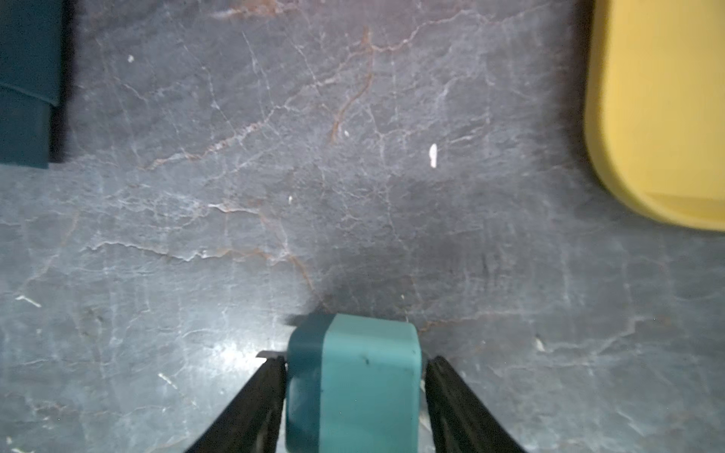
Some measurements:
How far back from the point at (556, 201) is the point at (136, 321) along the optical axis in mm? Answer: ~21 mm
please estimate depth for the point at (269, 97)
Measure in mm. Answer: ~110 mm
Can you measure the point at (65, 20) to the point at (556, 201) in mm? Answer: ~231 mm
What's the z-distance of the point at (448, 424) from the camera in mm? Answer: ~77 mm
Give me the direct distance from the point at (448, 424) to the point at (269, 97). Measure in mm. Answer: ~131 mm
